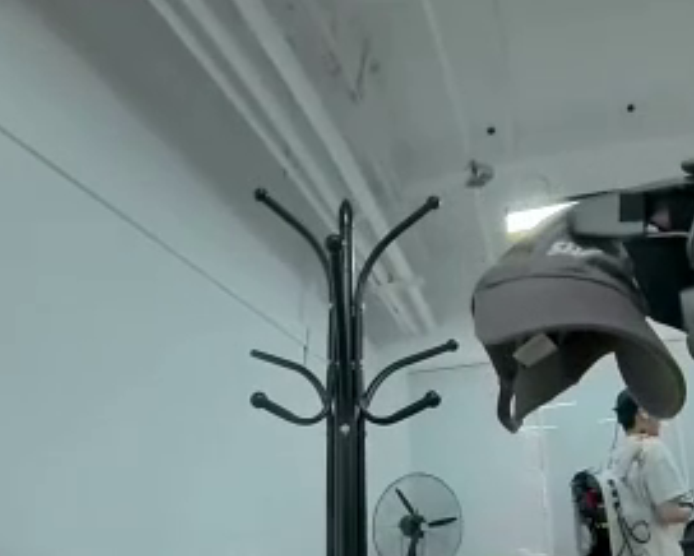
Comparing the surface at (506, 113) and the stand at pixel (345, 394), the more distant object is the surface at (506, 113).
The distance between the camera and the surface at (123, 536) comes out to 96 centimeters.
The camera sees the surface at (450, 230) at a depth of 384 centimeters.
Of the surface at (455, 281) and the surface at (59, 202), the more distant from the viewpoint is the surface at (455, 281).
Looking at the surface at (146, 118) and the surface at (526, 360), the camera sits closer to the surface at (526, 360).
